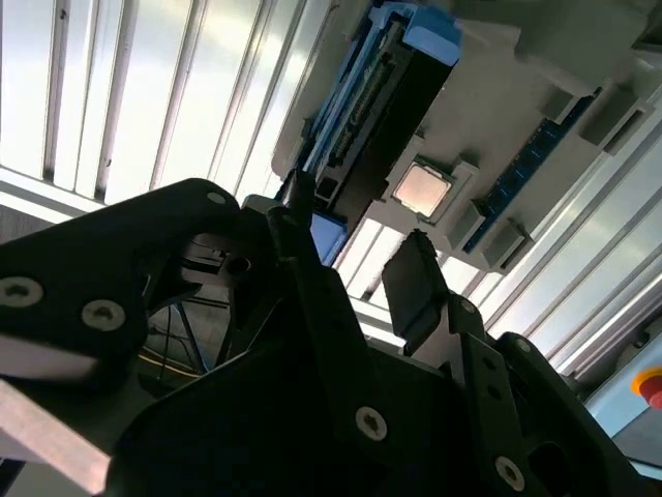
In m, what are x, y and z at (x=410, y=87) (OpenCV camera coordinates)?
(0.026, -0.051, 0.132)

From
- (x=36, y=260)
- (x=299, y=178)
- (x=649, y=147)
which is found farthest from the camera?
(x=649, y=147)

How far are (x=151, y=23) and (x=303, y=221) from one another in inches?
9.01

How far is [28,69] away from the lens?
28.0 centimetres

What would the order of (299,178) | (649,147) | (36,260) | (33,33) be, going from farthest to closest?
(649,147), (33,33), (299,178), (36,260)

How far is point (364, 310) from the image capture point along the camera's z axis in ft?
1.255

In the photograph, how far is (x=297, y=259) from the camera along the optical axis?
0.310 feet

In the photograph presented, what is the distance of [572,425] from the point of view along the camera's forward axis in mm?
93

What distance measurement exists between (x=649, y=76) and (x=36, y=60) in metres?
0.407

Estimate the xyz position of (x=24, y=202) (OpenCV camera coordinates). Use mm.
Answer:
(-248, -36, 331)

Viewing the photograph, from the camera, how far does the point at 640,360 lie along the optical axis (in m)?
0.360

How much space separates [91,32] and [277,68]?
0.124 meters

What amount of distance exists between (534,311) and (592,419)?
0.311 metres

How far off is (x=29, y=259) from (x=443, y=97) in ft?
0.855

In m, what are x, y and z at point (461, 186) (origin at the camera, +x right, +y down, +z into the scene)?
(0.096, -0.043, 0.297)

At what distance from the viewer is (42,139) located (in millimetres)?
306

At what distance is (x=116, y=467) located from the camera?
5.3cm

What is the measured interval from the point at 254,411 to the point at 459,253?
0.968 ft

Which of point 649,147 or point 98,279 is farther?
point 649,147

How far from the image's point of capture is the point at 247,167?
0.314 m

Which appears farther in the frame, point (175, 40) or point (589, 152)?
point (589, 152)

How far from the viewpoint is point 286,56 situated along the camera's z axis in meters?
0.272

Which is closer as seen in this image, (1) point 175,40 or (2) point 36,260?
(2) point 36,260
